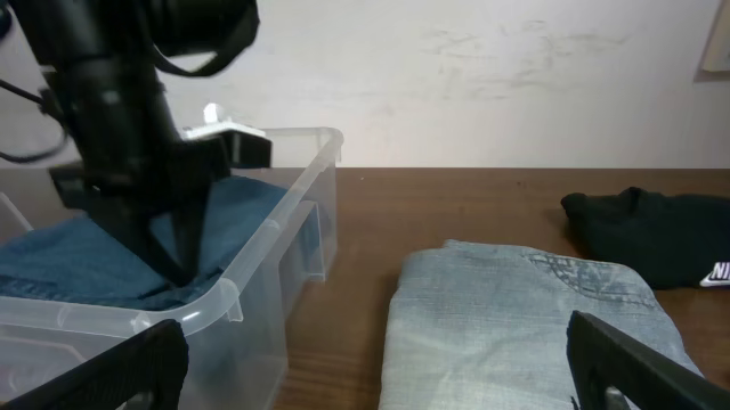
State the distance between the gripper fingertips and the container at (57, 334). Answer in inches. around 7.8 in
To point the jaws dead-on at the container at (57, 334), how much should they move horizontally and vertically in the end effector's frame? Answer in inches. left by 6.5 in / down by 3.0 in
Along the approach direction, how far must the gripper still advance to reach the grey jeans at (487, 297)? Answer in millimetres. around 149 mm
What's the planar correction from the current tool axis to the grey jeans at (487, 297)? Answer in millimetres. right by 92 mm / down by 106 mm
